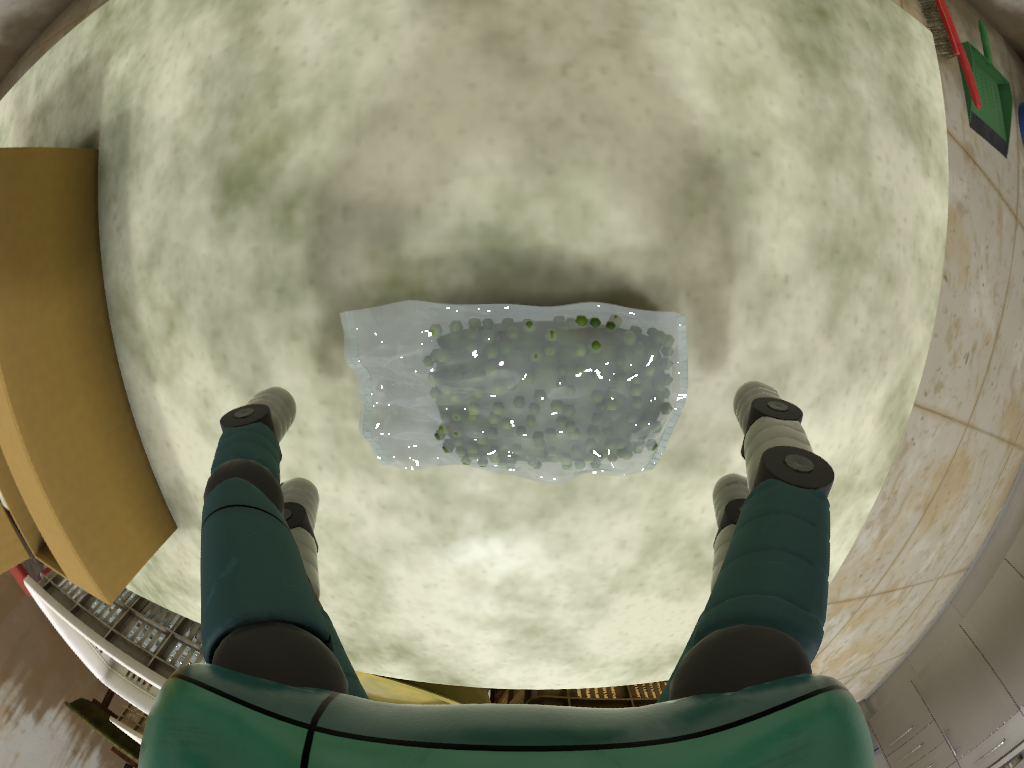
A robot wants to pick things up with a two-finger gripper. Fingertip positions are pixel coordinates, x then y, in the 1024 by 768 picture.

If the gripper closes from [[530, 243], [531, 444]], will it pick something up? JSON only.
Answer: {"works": false, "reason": "finger_hits_object"}

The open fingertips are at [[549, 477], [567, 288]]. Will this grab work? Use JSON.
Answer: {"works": true}

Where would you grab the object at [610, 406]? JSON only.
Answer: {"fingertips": [[549, 278], [551, 483]]}

